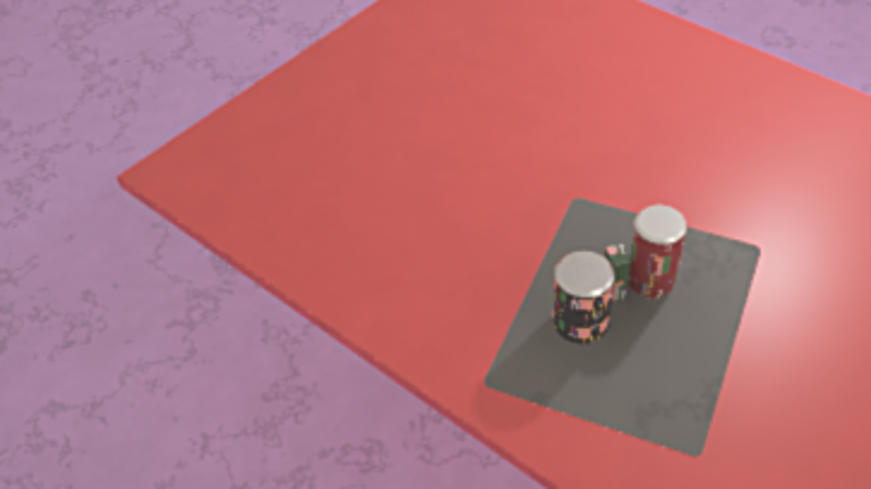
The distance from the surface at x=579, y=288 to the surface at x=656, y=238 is 12.2 cm.
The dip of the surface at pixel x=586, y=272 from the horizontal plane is 0 deg.
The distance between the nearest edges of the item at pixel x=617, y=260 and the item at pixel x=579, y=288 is 1.5 cm.
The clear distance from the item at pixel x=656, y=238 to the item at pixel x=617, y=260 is 1.1 cm.
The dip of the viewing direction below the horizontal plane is 49 deg.
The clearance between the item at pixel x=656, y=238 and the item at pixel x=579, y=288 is 5.2 cm.
